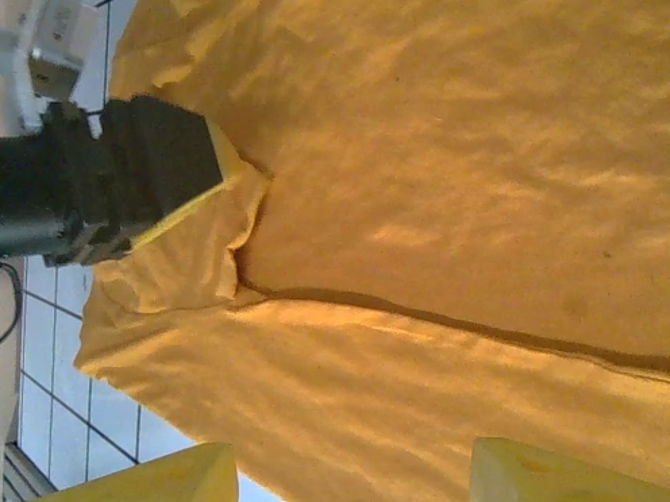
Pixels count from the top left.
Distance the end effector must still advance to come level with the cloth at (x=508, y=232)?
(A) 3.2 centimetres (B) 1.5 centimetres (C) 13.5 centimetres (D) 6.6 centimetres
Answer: (C) 13.5 centimetres
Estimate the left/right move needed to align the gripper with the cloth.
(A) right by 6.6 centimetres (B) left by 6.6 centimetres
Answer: (A) right by 6.6 centimetres
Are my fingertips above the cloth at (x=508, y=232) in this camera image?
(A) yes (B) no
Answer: (B) no
